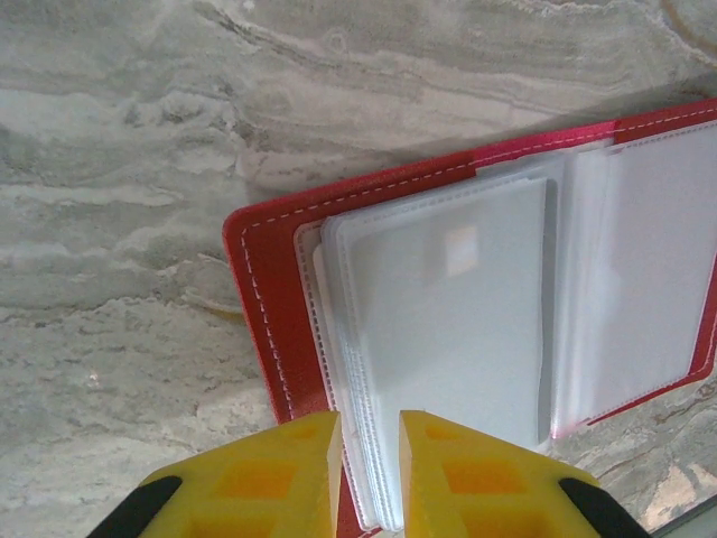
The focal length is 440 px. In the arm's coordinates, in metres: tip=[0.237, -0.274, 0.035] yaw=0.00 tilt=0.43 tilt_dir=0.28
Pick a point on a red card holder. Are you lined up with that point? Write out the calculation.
Red card holder: at (260, 232)
Where the gripper would land: (350, 404)
Error right in the picture: about -0.017 m
Error up in the picture: about 0.043 m
Picture right, in the arm's axes = (cos(yaw), sin(yaw)) = (cos(0.00), sin(0.00)) = (1.000, 0.000)
Picture up, in the arm's axes = (-sin(yaw), cos(yaw)) = (0.000, 1.000)
Move = error right * picture right + error up * picture up = -0.017 * (1.000, 0.000) + 0.043 * (0.000, 1.000) = (-0.017, 0.043) m
Goal = tip + move = (0.237, -0.274) + (-0.017, 0.043) = (0.220, -0.231) m
Distance to move = sqrt((-0.017)^2 + 0.043^2) = 0.046 m
Lined up (within 0.02 m)? 0.046 >= 0.02, so no
